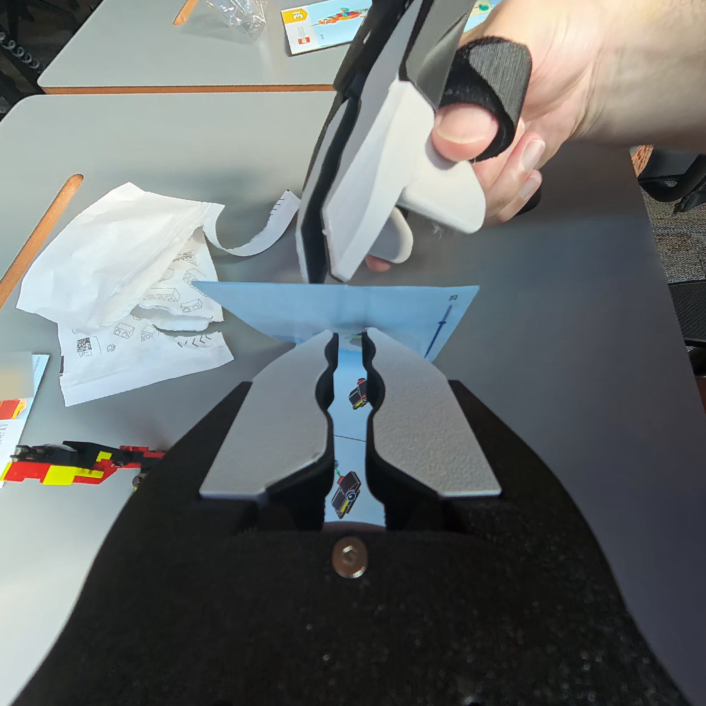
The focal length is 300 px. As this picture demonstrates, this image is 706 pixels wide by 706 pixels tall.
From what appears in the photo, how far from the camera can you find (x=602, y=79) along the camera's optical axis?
14.7 centimetres

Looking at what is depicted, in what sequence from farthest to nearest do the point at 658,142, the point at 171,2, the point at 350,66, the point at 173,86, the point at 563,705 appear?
1. the point at 171,2
2. the point at 173,86
3. the point at 658,142
4. the point at 350,66
5. the point at 563,705

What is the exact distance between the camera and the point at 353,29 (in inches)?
15.86

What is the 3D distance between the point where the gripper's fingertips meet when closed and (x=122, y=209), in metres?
0.242

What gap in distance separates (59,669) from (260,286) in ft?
0.314

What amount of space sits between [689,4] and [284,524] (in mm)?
264

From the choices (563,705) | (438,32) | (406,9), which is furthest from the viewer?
(406,9)

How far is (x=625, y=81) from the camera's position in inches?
5.90

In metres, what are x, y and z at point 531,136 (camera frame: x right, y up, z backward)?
(0.083, 0.101, -0.138)

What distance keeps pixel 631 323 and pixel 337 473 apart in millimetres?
247

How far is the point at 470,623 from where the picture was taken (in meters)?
0.042

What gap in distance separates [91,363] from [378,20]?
0.294 m

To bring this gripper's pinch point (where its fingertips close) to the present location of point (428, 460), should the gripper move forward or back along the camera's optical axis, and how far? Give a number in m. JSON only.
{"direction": "back", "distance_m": 0.074}

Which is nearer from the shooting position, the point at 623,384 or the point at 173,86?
the point at 623,384

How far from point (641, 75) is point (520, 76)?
0.357ft

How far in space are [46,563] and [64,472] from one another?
12.6cm

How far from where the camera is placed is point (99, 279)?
0.219 m

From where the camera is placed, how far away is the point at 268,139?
1.115 feet

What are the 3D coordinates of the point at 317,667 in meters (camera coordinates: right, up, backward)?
(-0.005, -0.041, -0.039)

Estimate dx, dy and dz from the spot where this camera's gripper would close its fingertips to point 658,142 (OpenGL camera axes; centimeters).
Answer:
(19.2, 12.3, -4.2)

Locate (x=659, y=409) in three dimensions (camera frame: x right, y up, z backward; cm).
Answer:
(20.8, -3.8, -20.2)

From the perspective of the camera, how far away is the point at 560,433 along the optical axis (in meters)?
0.201

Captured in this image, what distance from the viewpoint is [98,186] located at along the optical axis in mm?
333

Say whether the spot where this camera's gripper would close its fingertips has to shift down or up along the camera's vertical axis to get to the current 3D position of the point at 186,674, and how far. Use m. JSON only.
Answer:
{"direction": "down", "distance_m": 0.051}

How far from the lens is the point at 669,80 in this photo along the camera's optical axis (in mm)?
151

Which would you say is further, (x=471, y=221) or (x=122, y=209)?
(x=122, y=209)

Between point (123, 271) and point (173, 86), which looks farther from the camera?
point (173, 86)
